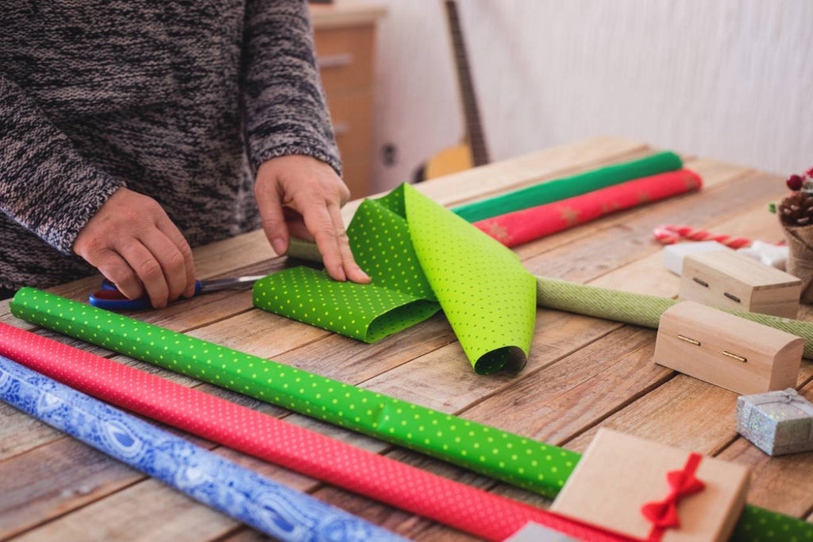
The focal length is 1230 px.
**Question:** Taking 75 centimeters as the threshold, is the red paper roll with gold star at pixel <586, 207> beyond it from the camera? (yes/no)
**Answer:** Yes

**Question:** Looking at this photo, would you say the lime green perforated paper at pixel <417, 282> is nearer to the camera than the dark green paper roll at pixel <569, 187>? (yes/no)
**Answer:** Yes

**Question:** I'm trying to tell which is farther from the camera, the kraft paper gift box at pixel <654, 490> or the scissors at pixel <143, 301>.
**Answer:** I'd go with the scissors.

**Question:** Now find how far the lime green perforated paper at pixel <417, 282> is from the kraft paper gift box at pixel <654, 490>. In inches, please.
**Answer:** Roughly 19.1 inches.

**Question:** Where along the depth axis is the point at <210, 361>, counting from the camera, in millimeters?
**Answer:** Close to 1251 millimeters.

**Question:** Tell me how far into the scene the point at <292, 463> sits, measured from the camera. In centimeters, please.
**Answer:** It's about 112.4 centimeters away.

